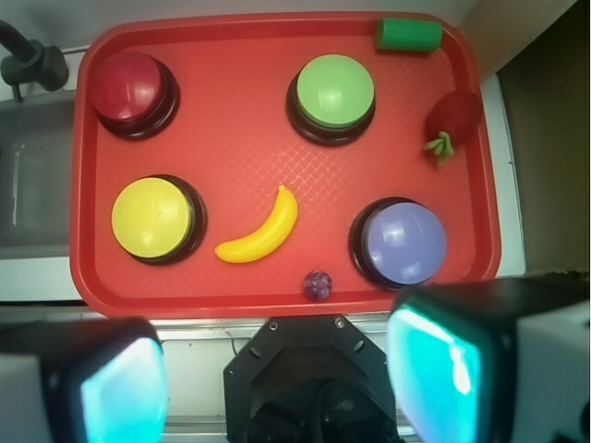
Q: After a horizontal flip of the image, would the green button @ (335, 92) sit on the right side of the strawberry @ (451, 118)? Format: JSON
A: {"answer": "yes"}
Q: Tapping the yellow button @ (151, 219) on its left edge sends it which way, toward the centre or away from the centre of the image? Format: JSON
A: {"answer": "toward the centre"}
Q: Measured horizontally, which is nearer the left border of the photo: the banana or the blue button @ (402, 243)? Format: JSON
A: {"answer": "the banana"}
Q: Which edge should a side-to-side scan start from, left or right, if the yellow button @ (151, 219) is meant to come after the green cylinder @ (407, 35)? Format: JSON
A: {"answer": "right"}
